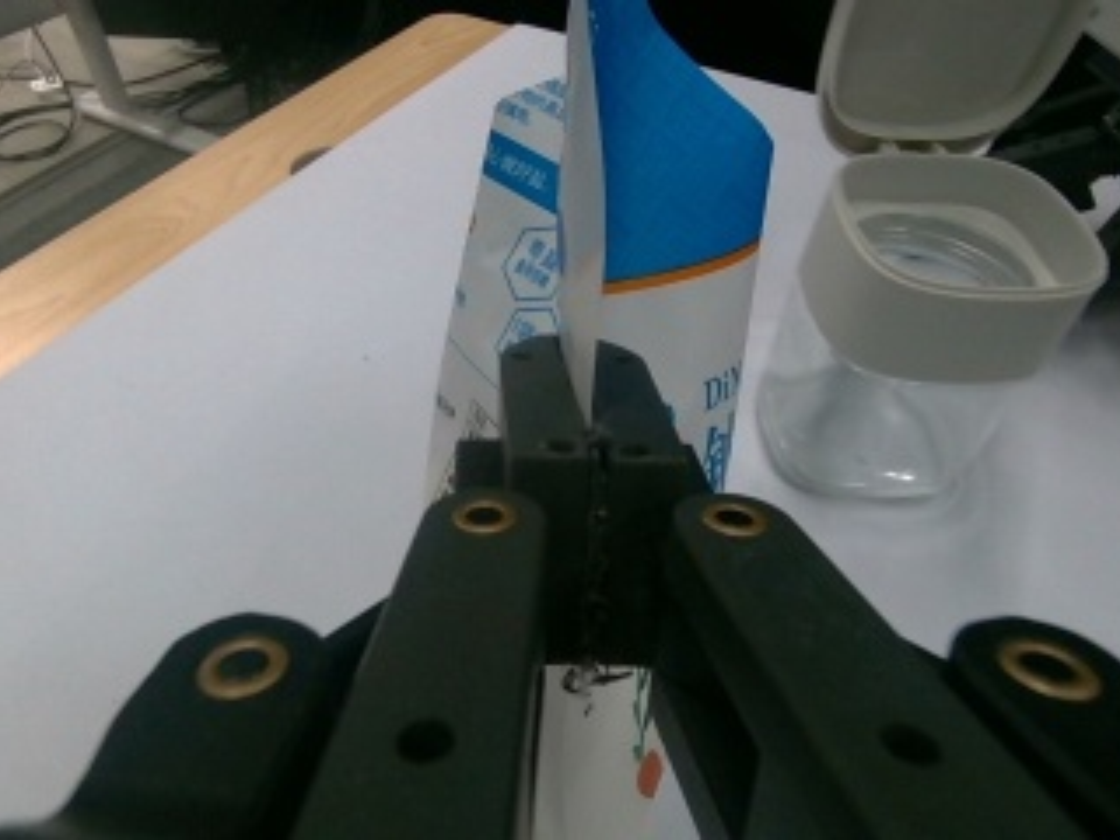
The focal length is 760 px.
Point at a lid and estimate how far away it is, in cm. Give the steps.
Pixel: (939, 64)
Endpoints: (820, 75), (1055, 75)
Apparent size = 1055 − 820 = 235 px
Real size ≈ 7.5 cm
Depth = focal length × real size / apparent size = 760 × 7.5 / 235 = 24.3 cm
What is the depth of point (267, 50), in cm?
184.2
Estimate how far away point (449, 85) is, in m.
0.52
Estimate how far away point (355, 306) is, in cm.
36.4
